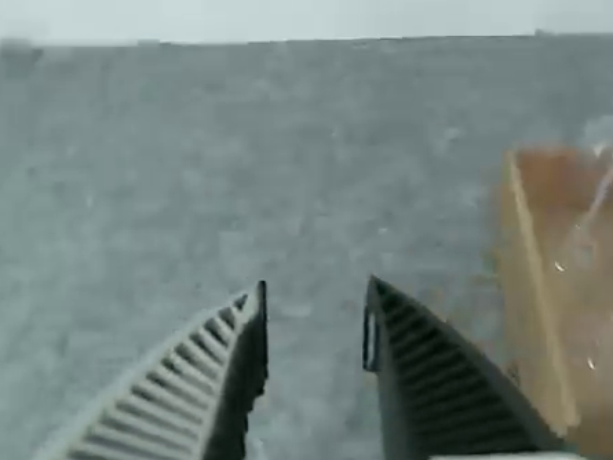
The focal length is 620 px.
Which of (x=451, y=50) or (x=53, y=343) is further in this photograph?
(x=451, y=50)

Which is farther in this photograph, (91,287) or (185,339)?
(91,287)

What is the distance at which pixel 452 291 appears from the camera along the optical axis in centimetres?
38.4

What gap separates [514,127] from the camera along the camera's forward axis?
46.1cm

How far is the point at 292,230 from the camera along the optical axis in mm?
410

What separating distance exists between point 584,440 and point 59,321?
0.292 metres

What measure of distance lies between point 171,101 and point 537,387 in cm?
33.2

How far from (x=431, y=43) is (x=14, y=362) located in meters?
0.389

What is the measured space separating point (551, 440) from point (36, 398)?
0.321 m

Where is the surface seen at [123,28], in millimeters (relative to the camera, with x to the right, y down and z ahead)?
(-169, -187, 576)

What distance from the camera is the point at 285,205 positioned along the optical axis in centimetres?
42.1

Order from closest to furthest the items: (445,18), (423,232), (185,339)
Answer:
1. (185,339)
2. (423,232)
3. (445,18)

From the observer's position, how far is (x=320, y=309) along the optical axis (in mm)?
375

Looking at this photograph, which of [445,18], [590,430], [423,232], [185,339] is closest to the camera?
[185,339]

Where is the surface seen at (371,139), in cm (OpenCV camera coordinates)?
(4.8, -6.7, 45.5)

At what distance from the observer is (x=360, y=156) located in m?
0.446

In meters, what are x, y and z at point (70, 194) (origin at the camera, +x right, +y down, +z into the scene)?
(-0.160, -0.024, 0.431)

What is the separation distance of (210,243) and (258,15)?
0.263m

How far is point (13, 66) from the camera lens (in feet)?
1.658

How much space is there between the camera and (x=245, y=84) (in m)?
0.494

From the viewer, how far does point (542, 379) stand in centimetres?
30.5

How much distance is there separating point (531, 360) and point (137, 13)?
0.451 m

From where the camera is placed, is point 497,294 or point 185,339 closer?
point 185,339
